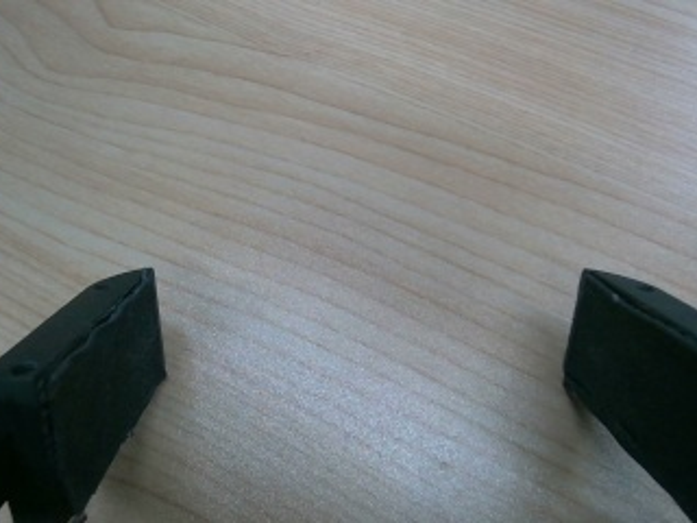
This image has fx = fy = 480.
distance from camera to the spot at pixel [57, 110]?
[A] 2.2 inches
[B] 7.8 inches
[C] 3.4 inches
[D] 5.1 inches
D
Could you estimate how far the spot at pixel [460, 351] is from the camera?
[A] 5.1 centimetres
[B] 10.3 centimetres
B
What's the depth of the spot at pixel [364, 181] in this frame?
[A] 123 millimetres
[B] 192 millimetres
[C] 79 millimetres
A
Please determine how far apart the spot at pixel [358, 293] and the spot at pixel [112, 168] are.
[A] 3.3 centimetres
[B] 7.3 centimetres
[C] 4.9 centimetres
B
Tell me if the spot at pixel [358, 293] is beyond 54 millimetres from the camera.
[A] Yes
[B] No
A
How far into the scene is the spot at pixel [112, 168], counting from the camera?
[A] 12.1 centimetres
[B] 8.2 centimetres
A
